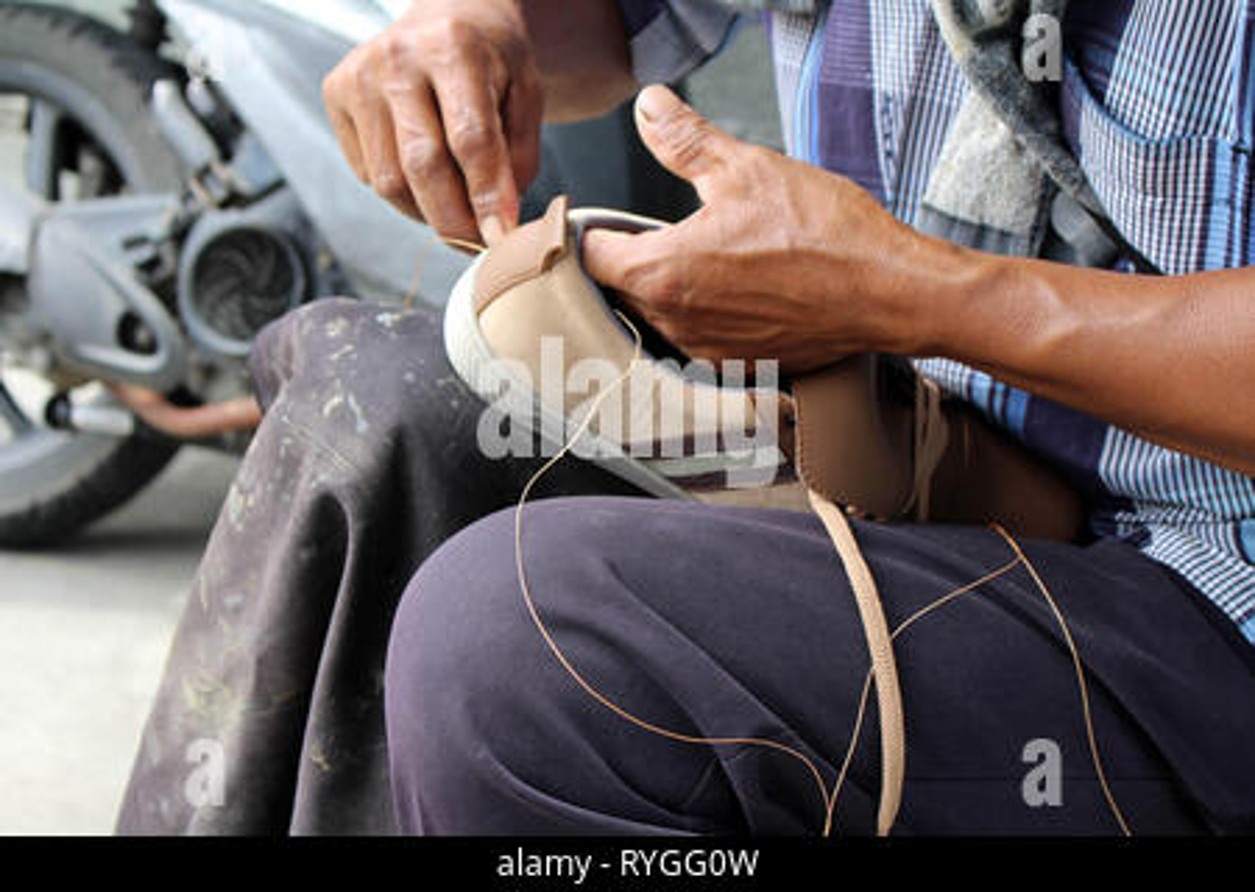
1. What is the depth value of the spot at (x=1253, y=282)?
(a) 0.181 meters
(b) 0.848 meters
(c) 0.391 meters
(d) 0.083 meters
b
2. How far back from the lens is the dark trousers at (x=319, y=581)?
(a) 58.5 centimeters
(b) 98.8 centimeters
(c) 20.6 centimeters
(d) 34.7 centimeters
b
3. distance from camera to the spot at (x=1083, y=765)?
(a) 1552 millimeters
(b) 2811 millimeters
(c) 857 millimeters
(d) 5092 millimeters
c
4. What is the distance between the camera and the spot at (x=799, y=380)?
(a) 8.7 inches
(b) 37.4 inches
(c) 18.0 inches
b
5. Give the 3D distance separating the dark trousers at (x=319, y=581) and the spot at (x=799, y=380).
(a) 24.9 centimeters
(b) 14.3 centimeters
a
